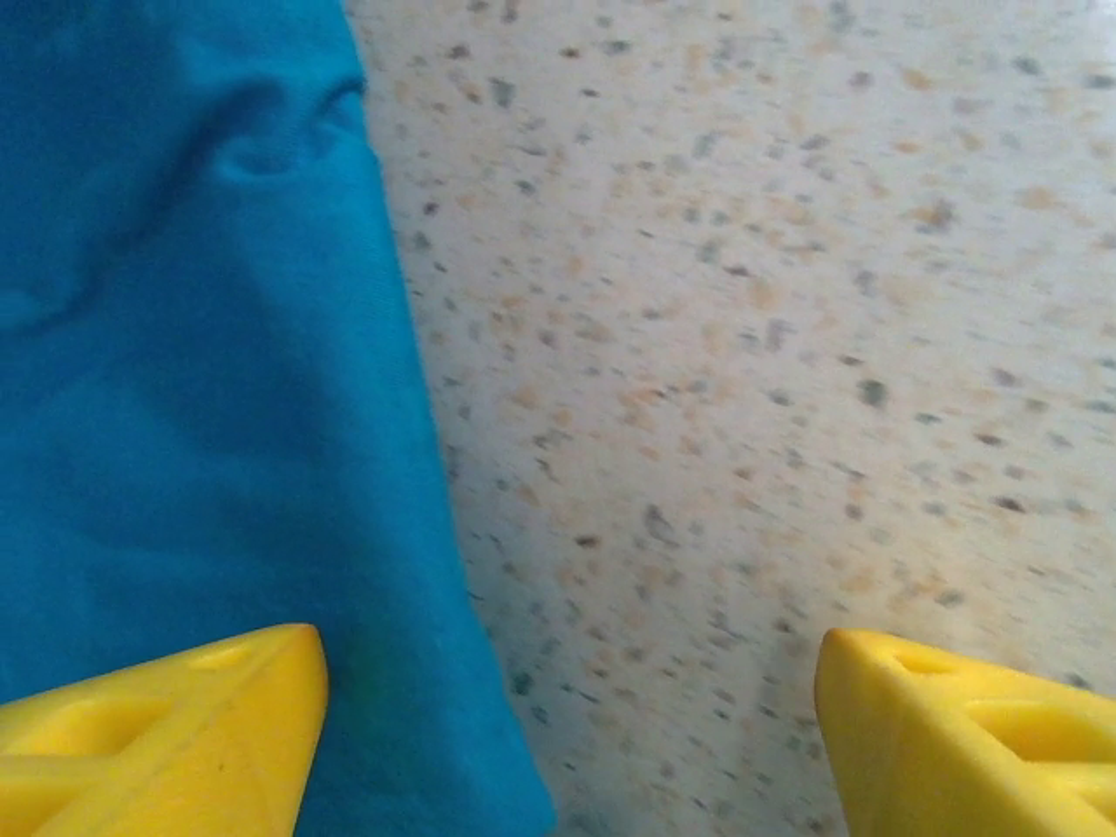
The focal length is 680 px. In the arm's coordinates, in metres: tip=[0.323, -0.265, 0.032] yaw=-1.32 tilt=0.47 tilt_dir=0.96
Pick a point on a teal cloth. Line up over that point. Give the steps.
Teal cloth: at (222, 469)
Spot straight below the gripper: (603, 615)
Gap right in the image ≈ -0.060 m
Gap up in the image ≈ 0.024 m
Image right, in the arm's axes = (cos(yaw), sin(yaw)) = (cos(-1.32), sin(-1.32)) = (0.248, -0.969)
Image up, in the arm's axes = (-sin(yaw), cos(yaw)) = (0.969, 0.248)
Move = gap right × image right + gap up × image up = -0.060 × (0.248, -0.969) + 0.024 × (0.969, 0.248) = (0.008, 0.064) m
New position = tip + move = (0.323, -0.265) + (0.008, 0.064) = (0.331, -0.201) m
Length of the move = √(0.008² + 0.064²) = 0.064 m
Lined up already (within 0.02 m)? 0.064 ≥ 0.02, so no
